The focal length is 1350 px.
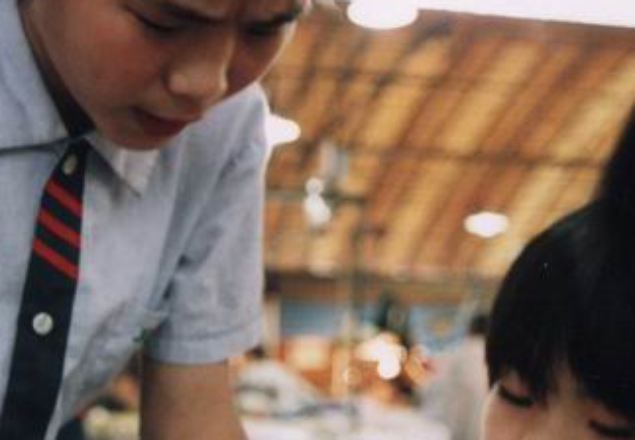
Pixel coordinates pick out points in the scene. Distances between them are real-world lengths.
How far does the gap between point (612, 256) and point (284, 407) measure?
49 cm

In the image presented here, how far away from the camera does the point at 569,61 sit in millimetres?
1318

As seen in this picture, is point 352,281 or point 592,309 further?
point 352,281

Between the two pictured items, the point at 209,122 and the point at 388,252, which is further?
the point at 388,252

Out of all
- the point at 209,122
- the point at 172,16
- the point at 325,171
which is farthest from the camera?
the point at 325,171

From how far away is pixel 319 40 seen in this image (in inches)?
50.5

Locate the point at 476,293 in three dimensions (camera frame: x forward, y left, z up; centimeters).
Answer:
(130, -15, -7)

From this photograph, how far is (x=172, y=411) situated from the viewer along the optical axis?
133 centimetres

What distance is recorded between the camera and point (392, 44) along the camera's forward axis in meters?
1.34

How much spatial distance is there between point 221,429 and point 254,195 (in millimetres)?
228

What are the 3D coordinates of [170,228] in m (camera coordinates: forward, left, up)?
(1.28, 0.14, -0.01)

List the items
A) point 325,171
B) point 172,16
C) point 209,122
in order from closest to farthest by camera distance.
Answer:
1. point 172,16
2. point 209,122
3. point 325,171

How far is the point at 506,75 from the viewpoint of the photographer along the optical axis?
1419mm

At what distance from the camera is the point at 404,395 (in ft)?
5.11

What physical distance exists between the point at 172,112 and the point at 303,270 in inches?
14.6

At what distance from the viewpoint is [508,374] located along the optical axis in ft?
3.87

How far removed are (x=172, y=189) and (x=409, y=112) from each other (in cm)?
39

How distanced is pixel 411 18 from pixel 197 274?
31cm

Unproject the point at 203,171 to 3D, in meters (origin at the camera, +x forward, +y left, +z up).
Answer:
(1.27, 0.10, 0.04)

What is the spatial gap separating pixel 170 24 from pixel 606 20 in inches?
17.2

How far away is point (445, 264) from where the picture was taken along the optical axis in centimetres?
139

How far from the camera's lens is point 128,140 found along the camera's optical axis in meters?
1.18

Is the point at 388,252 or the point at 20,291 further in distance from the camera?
the point at 388,252
